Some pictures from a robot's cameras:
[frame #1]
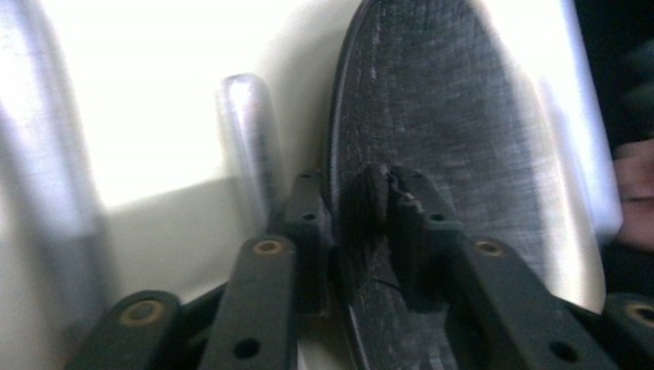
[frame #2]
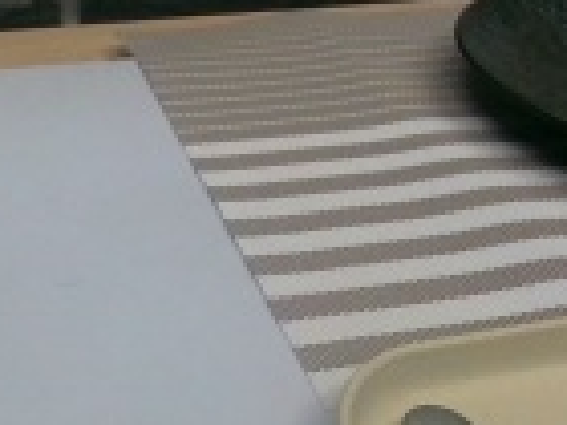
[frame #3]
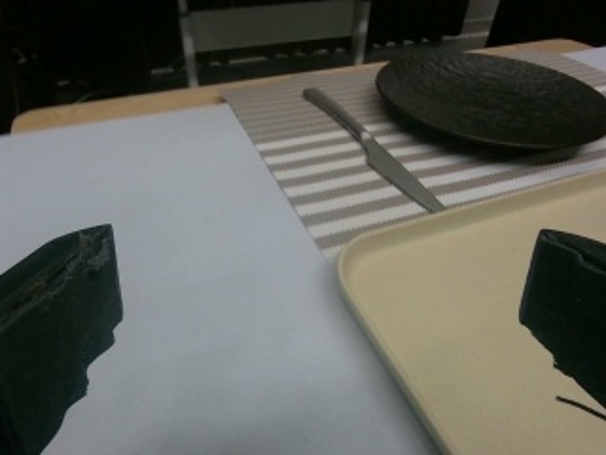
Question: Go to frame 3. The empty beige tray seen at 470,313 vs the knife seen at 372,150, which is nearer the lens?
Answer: empty beige tray

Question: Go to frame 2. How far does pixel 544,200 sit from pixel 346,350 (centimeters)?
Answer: 12.1

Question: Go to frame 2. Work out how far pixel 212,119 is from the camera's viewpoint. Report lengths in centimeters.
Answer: 37.4

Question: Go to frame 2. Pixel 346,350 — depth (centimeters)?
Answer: 25.7

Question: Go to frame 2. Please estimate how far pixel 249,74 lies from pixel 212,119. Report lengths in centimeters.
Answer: 5.2

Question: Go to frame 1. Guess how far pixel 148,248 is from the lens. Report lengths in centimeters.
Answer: 8.3

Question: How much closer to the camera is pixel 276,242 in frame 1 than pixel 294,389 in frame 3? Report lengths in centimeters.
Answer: 11.4

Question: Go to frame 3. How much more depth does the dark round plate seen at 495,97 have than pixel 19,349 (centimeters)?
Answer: 36.1

